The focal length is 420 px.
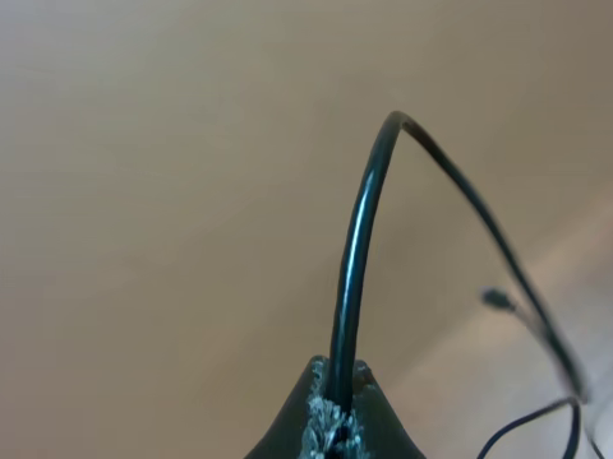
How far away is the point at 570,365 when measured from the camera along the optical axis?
0.54 m

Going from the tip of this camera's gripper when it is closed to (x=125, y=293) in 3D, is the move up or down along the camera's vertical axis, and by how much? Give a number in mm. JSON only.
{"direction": "down", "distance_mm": 36}

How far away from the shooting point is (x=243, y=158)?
43.9 cm

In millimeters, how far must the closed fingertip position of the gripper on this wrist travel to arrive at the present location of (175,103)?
359

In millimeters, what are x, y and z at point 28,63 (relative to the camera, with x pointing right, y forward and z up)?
(-219, 348, 132)

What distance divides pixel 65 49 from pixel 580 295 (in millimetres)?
695

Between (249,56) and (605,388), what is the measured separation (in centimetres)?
58.0

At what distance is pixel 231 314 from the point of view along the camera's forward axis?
20.62 inches

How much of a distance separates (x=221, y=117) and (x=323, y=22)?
136 mm

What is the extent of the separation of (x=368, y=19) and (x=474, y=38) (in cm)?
13.6

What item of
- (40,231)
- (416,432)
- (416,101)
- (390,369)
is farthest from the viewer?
(390,369)

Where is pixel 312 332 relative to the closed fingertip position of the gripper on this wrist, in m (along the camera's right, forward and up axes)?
(0.002, 0.486, -0.109)

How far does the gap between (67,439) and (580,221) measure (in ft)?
2.67

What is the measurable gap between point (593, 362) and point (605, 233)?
22.2 cm

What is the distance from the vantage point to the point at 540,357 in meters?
0.57

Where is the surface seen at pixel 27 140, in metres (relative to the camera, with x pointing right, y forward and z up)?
(-0.236, 0.372, 0.076)

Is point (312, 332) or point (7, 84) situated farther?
point (312, 332)

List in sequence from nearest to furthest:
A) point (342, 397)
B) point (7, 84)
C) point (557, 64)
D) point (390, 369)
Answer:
1. point (342, 397)
2. point (7, 84)
3. point (557, 64)
4. point (390, 369)

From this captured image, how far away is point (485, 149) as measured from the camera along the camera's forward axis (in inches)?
21.09

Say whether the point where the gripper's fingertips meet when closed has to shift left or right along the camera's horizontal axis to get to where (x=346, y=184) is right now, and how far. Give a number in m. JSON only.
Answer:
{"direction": "right", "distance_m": 0.041}

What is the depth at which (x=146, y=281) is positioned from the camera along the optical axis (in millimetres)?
467

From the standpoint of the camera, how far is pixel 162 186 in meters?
0.43

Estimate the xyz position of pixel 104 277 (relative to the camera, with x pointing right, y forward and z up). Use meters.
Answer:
(-0.209, 0.451, -0.050)

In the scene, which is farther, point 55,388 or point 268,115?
point 55,388

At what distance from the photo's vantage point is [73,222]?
41.5 centimetres

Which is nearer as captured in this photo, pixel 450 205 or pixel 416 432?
pixel 450 205

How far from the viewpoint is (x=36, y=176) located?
1.271 ft
